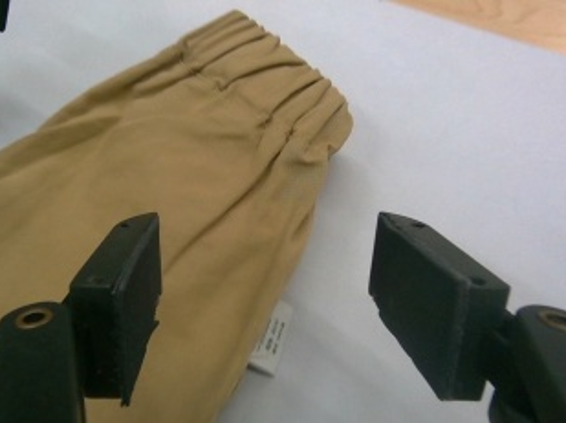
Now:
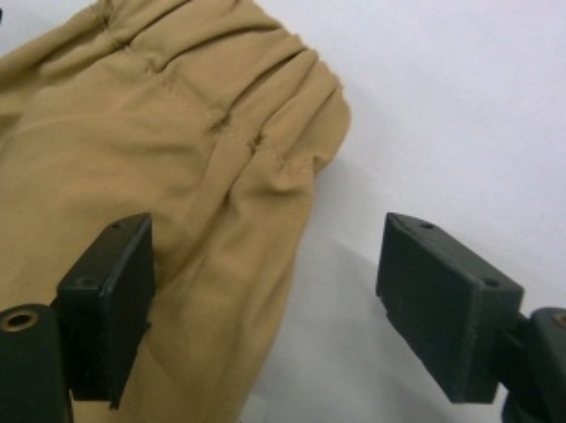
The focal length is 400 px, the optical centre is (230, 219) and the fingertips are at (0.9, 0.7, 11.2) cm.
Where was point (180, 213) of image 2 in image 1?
[236, 175]
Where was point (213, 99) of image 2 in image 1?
[260, 107]
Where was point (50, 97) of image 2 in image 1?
[141, 105]
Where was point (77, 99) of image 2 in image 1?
[162, 107]
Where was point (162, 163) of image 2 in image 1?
[225, 146]
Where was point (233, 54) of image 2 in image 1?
[274, 79]
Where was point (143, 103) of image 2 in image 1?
[212, 109]
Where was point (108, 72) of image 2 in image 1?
[187, 89]
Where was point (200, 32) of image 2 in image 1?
[251, 64]
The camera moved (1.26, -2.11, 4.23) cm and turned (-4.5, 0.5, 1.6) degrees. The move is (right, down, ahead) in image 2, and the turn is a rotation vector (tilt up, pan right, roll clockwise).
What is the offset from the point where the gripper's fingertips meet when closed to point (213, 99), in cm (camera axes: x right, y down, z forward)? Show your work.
Same point in image 1: (260, 107)
Lens distortion: small
With the camera's turn undone = (260, 107) rotated by (4.5, -0.5, -1.6) degrees = (254, 72)
Parallax in x = 254 - 213 = 41 px
Pixels from centre = 254 - 230 = 24 px
Depth = (focal length * move right - pixels from centre * move ahead) / parallax = (400 * 1.26 - 24 * 4.23) / 41 = (504 - 101.52) / 41 = 402.48 / 41 = 9.8 cm
Right of the camera = (x - centre x) * depth / focal length = (213 - 230) * 9.8 / 400 = -0.4 cm
Down from the camera = (y - centre y) * depth / focal length = (99 - 219) * 9.8 / 400 = -2.9 cm
Offset = (right, down, depth) - fingertips = (-0.4, -2.9, 9.8) - (0.9, 0.7, 11.2) = (-1.3, -3.6, -1.4) cm
If I closed now, would that point be between the fingertips? no
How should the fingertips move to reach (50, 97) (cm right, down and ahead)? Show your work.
Same point in image 1: (141, 105)
Lens distortion: small
With the camera's turn undone = (141, 105) rotated by (4.5, -0.5, -1.6) degrees = (131, 73)
Parallax in x = 131 - 50 = 81 px
Pixels from centre = 131 - 230 = -99 px
Depth = (focal length * move right - pixels from centre * move ahead) / parallax = (400 * 1.26 - (-99) * 4.23) / 81 = (504 - (-418.77)) / 81 = 922.77 / 81 = 11.4 cm
Right of the camera = (x - centre x) * depth / focal length = (50 - 230) * 11.4 / 400 = -5.1 cm
Down from the camera = (y - centre y) * depth / focal length = (97 - 219) * 11.4 / 400 = -3.5 cm
Offset = (right, down, depth) - fingertips = (-5.1, -3.5, 11.4) - (0.9, 0.7, 11.2) = (-6.0, -4.2, 0.2) cm
If I closed now, would that point be between the fingertips? no
